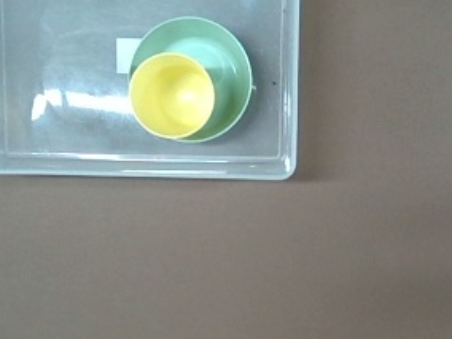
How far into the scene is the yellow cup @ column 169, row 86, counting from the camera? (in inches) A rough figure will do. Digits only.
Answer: 22
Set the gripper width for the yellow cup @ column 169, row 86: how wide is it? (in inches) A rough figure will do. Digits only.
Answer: 3
